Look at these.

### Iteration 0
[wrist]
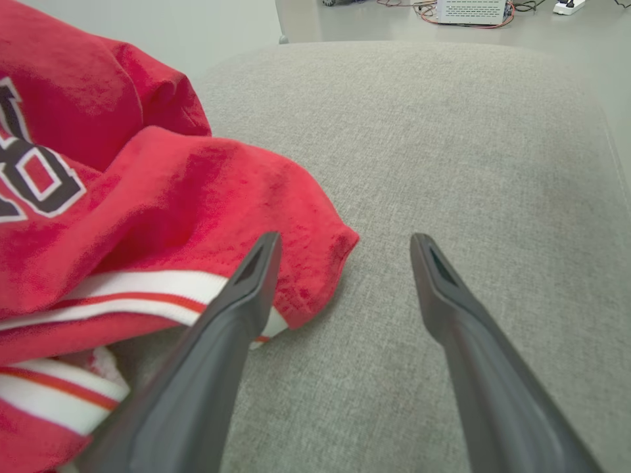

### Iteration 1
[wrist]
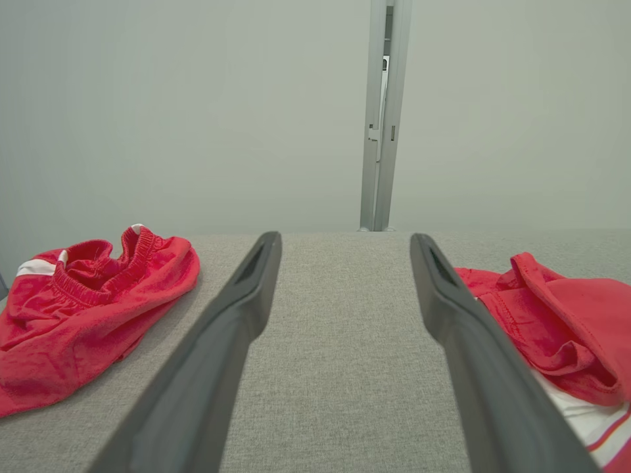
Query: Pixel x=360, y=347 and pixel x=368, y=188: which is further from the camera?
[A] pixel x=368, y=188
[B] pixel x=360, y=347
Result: A
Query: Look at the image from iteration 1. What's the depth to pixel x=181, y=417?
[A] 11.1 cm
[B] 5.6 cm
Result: B
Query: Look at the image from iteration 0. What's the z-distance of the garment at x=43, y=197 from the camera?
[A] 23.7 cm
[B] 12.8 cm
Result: B
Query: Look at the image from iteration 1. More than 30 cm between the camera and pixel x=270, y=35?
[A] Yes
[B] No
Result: A
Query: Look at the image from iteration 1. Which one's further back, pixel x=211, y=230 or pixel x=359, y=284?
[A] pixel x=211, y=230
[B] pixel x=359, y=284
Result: A
